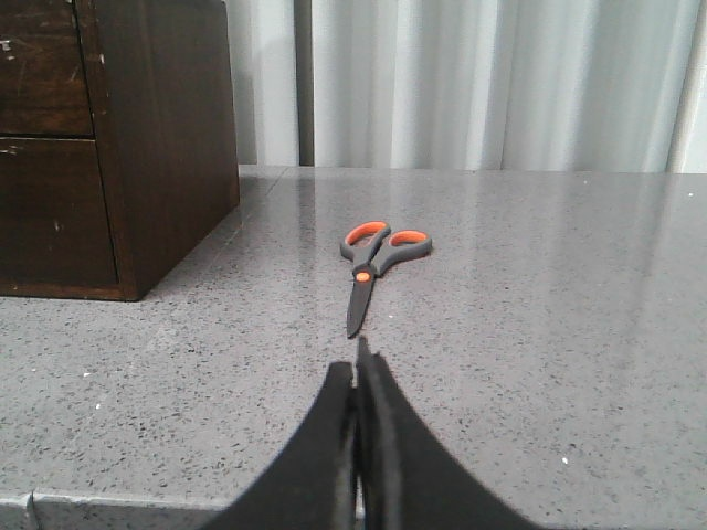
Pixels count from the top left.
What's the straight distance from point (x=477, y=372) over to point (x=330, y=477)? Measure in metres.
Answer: 0.247 m
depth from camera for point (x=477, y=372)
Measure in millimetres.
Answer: 304 mm
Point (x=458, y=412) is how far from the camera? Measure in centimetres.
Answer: 27.2 cm
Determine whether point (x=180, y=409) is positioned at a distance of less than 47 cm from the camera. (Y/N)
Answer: Y
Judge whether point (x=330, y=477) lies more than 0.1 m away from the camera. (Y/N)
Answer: N
